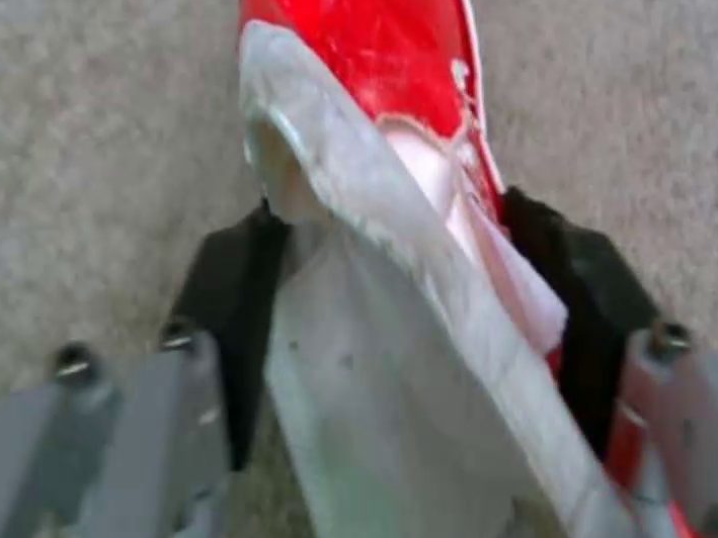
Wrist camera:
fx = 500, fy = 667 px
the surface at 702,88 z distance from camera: 0.15 m
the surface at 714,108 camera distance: 0.15 m
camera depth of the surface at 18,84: 0.12 m
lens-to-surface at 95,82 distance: 0.13 m
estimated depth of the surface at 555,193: 0.14 m
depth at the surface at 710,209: 0.14 m
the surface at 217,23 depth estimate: 0.13 m
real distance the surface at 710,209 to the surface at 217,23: 0.14 m
